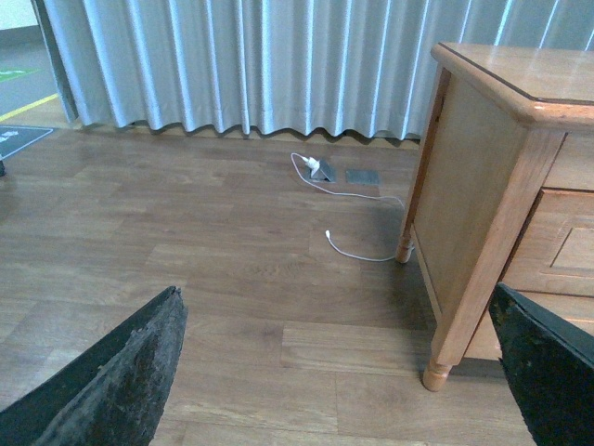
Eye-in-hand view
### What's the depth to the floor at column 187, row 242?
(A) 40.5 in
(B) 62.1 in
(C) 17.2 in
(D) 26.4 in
(A) 40.5 in

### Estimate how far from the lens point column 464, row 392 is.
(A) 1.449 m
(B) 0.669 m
(B) 0.669 m

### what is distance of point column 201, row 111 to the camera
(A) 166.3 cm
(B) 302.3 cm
(A) 166.3 cm

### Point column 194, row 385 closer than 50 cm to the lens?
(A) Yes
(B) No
(B) No

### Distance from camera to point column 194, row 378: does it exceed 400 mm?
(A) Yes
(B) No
(A) Yes

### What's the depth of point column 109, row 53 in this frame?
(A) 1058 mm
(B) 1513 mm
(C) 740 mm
(B) 1513 mm

